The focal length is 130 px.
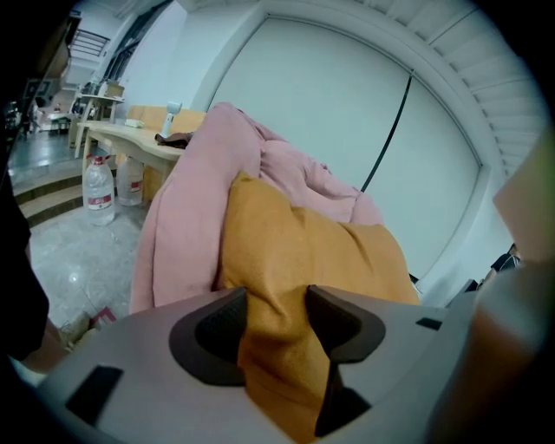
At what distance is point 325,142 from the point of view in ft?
3.191

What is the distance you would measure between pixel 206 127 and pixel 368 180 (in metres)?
1.299

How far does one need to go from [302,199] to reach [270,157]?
0.114m

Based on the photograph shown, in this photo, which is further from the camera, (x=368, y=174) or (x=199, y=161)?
(x=368, y=174)

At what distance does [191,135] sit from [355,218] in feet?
2.023

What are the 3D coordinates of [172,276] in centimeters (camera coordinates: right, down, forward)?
(-8.6, 4.5, 8.7)

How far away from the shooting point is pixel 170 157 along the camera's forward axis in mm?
207

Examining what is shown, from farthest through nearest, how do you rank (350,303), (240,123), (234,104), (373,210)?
(234,104) → (373,210) → (240,123) → (350,303)

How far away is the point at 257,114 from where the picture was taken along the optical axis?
38.03 inches

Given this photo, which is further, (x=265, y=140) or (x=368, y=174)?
(x=368, y=174)

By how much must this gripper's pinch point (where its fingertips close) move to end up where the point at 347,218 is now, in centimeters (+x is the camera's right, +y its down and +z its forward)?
(22.9, -6.4, 29.2)

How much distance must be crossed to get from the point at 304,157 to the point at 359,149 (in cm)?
104.8

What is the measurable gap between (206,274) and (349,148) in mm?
1293

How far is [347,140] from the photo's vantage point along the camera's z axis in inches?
36.70

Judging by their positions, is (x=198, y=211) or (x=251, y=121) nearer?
(x=198, y=211)

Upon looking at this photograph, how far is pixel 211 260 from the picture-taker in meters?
0.112

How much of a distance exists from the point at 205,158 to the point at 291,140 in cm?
110.7

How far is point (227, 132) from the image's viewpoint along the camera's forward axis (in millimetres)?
156

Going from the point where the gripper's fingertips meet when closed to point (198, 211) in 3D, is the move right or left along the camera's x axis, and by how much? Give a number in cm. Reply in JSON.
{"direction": "left", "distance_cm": 8.0}

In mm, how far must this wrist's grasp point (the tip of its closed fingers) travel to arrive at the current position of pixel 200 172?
137

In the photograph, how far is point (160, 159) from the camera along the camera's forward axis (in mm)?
212

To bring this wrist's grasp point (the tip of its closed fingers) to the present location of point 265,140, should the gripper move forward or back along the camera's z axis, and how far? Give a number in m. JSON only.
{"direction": "forward", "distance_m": 0.160}

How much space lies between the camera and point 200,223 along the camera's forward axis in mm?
109

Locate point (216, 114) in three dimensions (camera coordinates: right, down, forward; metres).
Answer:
(-0.090, -0.162, 0.153)

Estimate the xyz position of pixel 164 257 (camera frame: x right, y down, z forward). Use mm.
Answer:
(-92, 30, 87)

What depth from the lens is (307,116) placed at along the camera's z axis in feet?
3.011

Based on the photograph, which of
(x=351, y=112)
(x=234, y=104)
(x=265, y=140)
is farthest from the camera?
(x=234, y=104)
